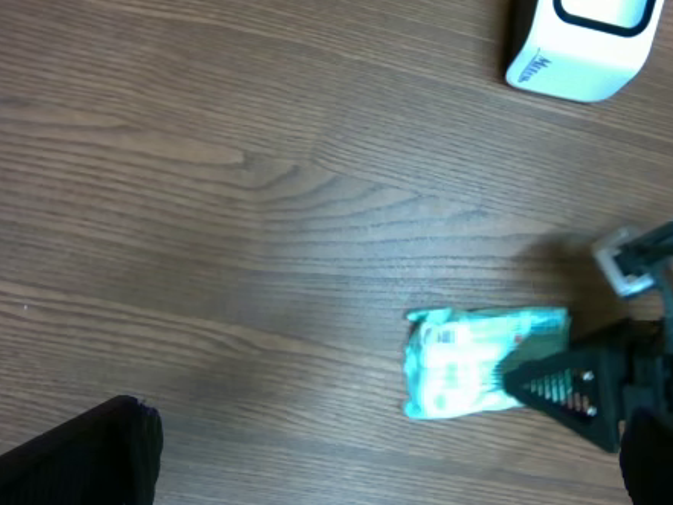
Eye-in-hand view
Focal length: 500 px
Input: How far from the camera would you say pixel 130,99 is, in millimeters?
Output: 361 mm
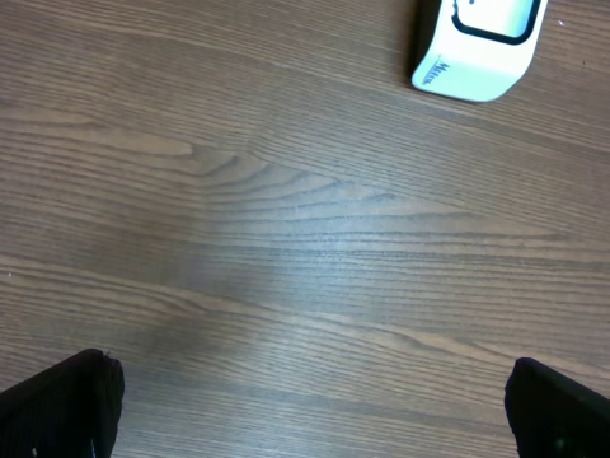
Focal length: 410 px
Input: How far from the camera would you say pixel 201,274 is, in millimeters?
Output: 352 mm
